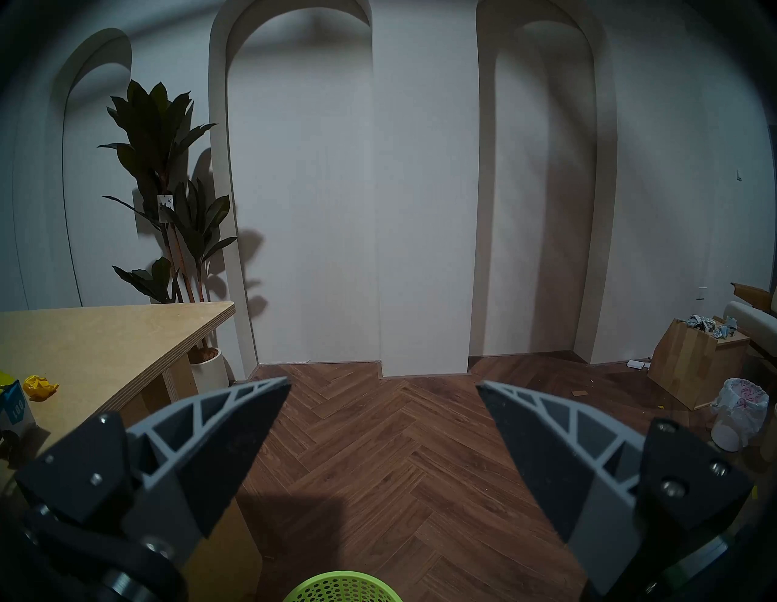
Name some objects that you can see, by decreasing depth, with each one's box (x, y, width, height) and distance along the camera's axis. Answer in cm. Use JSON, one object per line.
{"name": "white plant pot", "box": [191, 349, 38, 45], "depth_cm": 145.4}
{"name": "potted plant", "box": [100, 80, 136, 313], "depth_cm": 102.7}

